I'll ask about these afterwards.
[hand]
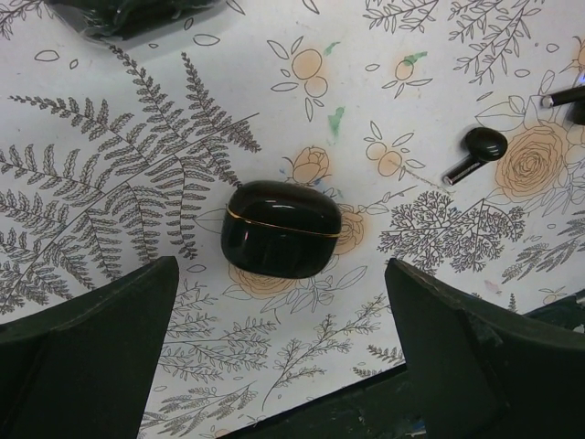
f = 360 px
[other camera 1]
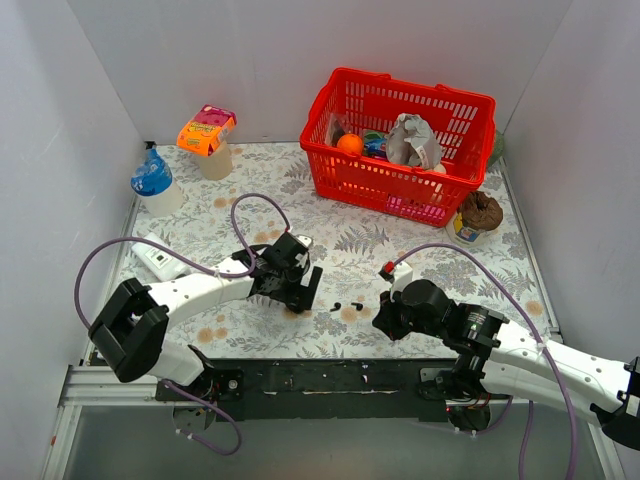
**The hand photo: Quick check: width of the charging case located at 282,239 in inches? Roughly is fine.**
2

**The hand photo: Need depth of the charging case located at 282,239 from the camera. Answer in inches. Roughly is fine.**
6

